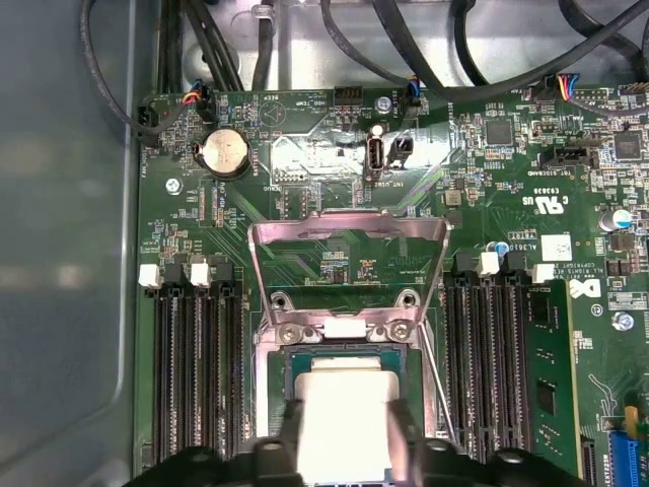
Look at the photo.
Which is the far one, the board near (507, 203) or the spot at pixel (23, 372)? Answer: the board near (507, 203)
Does the socket near (289, 367) fall at a range of less than 40 centimeters from the camera? Answer: yes
Depth of the cpu near (345, 421) from the viewer? No need to be exact. Answer: 16 centimeters
